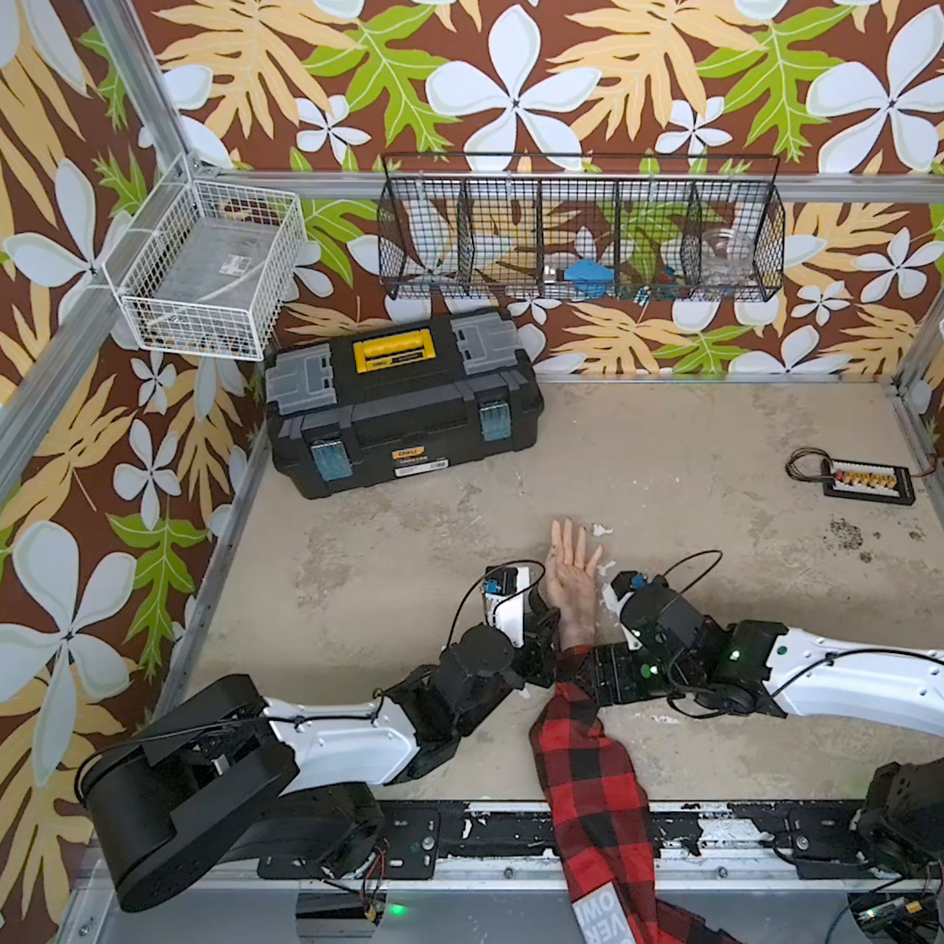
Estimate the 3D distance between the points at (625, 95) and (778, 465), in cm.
62.4
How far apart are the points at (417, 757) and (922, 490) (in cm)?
89.8
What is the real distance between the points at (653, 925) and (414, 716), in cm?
34.6
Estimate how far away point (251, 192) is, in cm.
92.4
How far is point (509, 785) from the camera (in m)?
0.803
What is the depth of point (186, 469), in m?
0.969
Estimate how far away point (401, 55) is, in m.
0.820
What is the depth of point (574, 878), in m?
0.716
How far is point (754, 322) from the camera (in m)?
1.172
